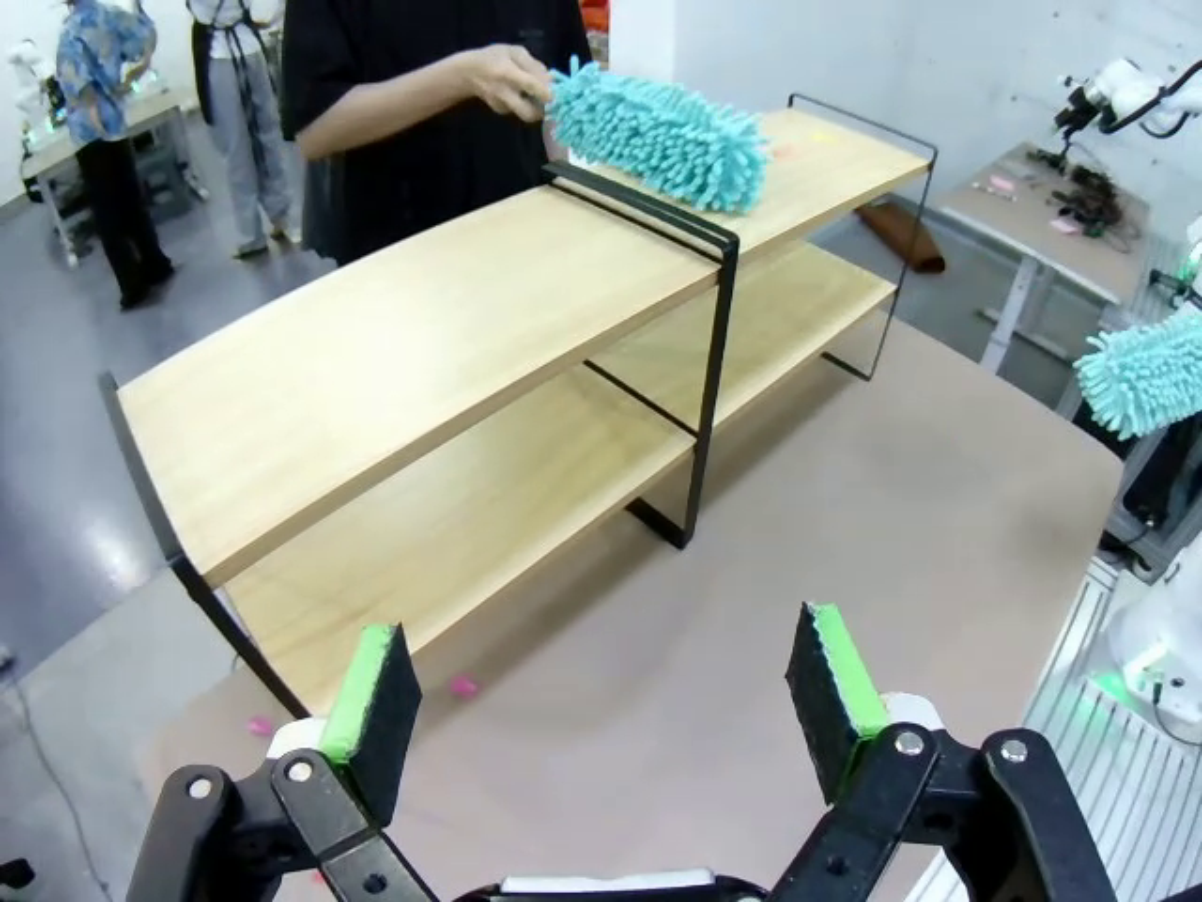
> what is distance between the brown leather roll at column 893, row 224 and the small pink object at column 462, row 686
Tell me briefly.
It's about 299 centimeters.
